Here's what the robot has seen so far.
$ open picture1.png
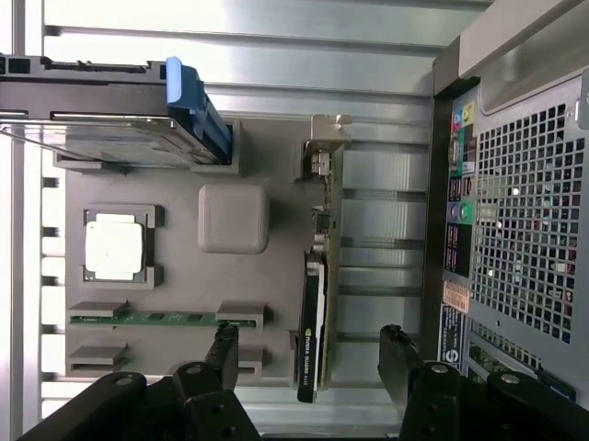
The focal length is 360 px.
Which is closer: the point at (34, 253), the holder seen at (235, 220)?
The holder seen at (235, 220)

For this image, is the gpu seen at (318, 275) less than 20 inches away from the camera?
Yes

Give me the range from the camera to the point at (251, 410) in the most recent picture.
Around 11.9 inches

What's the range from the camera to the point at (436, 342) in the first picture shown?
Around 11.3 inches

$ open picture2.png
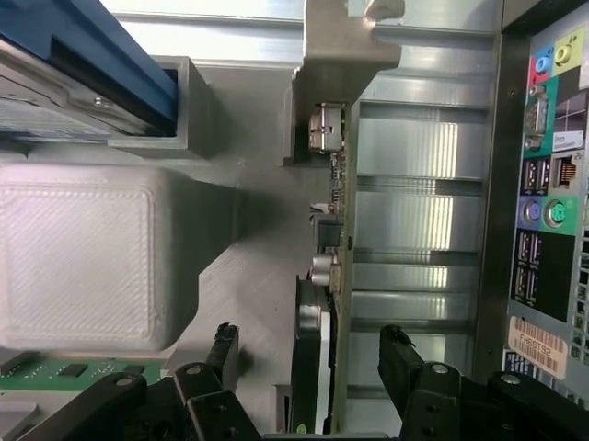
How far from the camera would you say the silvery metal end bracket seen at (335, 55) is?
Around 2.8 inches

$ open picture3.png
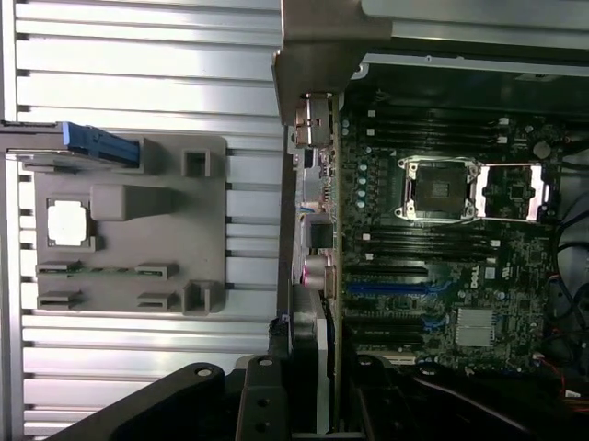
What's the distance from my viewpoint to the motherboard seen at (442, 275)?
Around 16.5 inches

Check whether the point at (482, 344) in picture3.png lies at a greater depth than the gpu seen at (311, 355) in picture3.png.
Yes

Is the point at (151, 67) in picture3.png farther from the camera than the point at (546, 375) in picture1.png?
Yes

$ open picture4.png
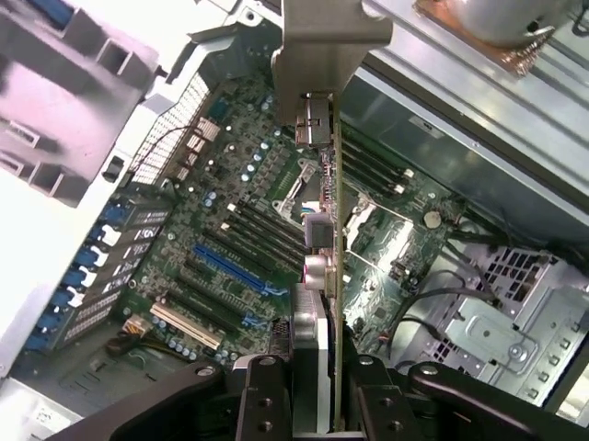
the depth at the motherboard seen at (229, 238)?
Around 16.1 inches

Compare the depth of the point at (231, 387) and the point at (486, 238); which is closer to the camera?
The point at (231, 387)

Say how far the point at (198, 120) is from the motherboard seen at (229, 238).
Around 5.2 inches

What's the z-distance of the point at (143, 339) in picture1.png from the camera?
Around 11.4 inches

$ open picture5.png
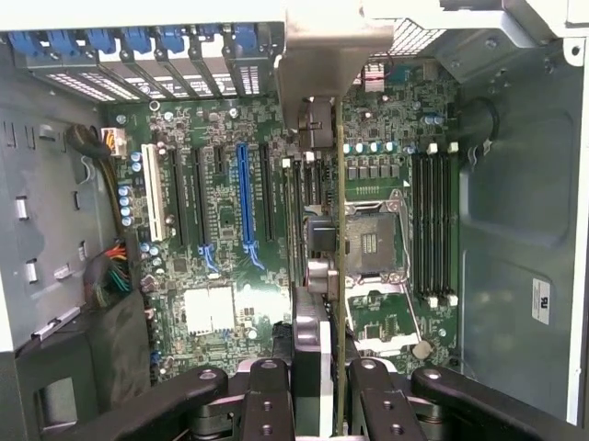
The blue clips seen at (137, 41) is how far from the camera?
Around 8.1 inches

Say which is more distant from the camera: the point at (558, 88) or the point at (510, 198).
The point at (510, 198)

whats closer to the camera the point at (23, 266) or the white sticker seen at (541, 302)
The point at (23, 266)

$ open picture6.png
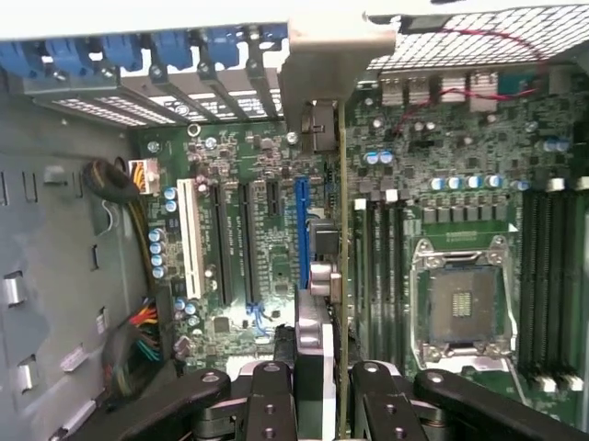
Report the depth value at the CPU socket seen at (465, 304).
Around 10.6 inches

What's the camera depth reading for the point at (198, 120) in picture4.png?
Around 14.8 inches

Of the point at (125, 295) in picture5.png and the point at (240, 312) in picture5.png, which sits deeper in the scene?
The point at (240, 312) in picture5.png

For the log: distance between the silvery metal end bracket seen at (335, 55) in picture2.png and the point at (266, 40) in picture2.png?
Around 5.5 inches

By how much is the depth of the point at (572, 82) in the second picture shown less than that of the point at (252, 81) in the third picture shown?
10.4 inches

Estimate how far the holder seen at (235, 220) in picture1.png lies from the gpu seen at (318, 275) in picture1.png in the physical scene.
Around 3.3 inches

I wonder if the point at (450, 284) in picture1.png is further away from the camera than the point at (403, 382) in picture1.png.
Yes

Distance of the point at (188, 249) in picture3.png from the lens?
Around 16.7 inches

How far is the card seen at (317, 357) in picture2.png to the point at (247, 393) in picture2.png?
Around 3.9 inches

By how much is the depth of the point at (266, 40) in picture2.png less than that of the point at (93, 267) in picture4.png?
4.4 inches

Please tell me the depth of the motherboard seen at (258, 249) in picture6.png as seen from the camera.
Around 10.6 inches

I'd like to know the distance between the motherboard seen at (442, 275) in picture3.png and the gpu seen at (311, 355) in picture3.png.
Around 13.7 inches

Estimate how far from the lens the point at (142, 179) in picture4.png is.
Around 13.2 inches

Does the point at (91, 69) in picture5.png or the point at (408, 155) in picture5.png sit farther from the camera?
The point at (408, 155) in picture5.png

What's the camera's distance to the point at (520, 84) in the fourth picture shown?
Around 17.0 inches

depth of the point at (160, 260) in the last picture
Around 10.3 inches

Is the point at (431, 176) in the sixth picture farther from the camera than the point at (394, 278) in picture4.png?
No

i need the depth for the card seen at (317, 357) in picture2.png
Around 4.7 inches

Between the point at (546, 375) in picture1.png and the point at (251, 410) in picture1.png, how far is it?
Around 8.7 inches

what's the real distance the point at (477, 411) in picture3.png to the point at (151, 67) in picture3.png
Around 17.7 inches

